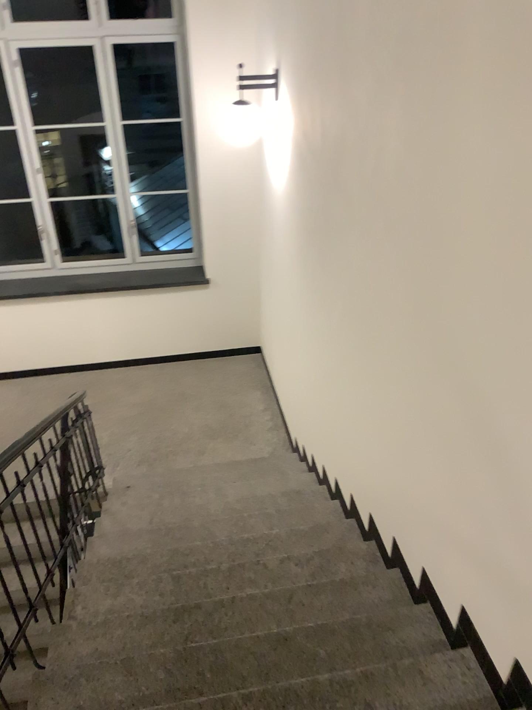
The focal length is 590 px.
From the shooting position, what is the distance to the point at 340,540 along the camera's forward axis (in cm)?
314

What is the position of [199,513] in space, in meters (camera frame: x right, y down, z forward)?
(-0.42, 1.06, 3.77)

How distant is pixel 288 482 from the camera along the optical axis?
423cm

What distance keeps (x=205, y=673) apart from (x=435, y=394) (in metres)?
1.32

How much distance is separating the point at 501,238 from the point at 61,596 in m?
2.38

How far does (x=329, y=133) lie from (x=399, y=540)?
2.06 metres

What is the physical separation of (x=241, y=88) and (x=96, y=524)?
3234 millimetres

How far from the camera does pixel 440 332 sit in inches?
81.1

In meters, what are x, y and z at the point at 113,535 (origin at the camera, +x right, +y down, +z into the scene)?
(-0.90, 1.12, 3.50)

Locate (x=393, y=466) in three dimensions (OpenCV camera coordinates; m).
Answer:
(0.59, 0.54, 2.69)

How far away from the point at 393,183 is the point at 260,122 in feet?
7.90

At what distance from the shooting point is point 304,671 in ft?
6.93

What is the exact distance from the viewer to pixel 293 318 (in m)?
4.47

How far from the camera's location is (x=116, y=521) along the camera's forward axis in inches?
147

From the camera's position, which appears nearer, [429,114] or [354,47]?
[429,114]

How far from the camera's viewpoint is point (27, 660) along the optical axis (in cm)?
236

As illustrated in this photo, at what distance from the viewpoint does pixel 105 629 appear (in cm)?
247

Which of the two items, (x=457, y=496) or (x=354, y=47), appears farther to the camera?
(x=354, y=47)

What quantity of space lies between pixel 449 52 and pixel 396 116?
1.44ft

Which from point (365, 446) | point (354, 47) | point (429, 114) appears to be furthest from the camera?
point (365, 446)

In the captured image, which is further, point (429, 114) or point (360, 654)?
point (360, 654)

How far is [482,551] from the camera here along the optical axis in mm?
1912

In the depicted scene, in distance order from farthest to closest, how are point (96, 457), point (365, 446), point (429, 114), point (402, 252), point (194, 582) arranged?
point (96, 457) > point (365, 446) > point (194, 582) > point (402, 252) > point (429, 114)
